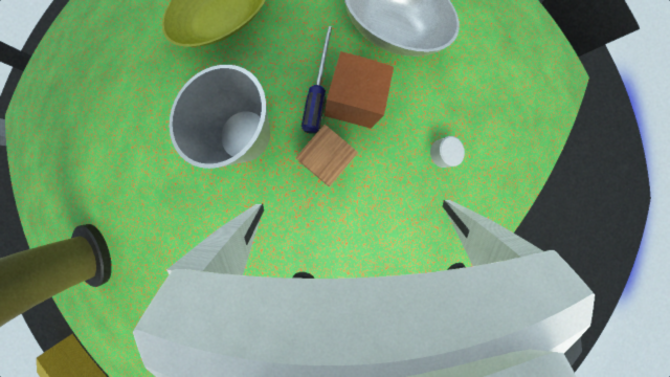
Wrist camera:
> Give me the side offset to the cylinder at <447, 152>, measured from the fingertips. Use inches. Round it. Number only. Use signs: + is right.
4
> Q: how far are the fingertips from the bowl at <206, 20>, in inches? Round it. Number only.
12
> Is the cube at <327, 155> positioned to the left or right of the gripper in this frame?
left
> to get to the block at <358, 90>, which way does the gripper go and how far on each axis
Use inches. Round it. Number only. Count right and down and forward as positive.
0, -2, 4
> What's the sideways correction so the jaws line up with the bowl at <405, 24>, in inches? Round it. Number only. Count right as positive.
3
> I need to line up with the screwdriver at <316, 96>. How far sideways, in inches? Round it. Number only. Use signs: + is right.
-1
